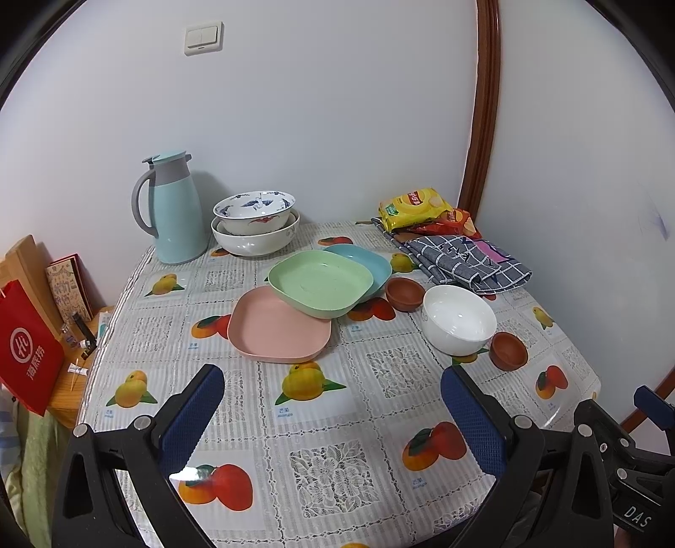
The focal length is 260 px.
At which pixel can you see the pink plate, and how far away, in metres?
(279, 326), 0.373 metres

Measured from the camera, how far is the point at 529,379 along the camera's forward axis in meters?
0.309

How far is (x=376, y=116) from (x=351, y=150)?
120 millimetres

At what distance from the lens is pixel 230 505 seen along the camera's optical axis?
0.178 meters

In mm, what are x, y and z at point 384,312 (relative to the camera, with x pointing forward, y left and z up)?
(420, -84, -32)

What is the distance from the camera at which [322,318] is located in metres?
0.348

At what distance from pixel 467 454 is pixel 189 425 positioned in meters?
0.298

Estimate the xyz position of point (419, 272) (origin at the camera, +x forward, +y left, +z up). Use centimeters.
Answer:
(52.8, -18.3, 4.5)

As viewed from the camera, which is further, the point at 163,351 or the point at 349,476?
the point at 163,351

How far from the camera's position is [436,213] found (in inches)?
23.26

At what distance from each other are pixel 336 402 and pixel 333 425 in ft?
0.100

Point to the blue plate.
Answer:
(372, 261)

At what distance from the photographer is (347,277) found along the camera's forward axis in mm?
423

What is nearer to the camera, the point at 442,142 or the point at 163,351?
the point at 163,351

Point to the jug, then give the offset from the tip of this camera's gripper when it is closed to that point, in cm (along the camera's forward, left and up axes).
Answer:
(174, 210), offset (30.6, 32.0, 20.2)

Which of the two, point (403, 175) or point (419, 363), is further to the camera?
point (403, 175)

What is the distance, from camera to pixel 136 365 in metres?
0.289

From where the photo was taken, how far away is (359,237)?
0.630 metres

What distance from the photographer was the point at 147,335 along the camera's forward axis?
33.6 centimetres

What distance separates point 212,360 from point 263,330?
88mm
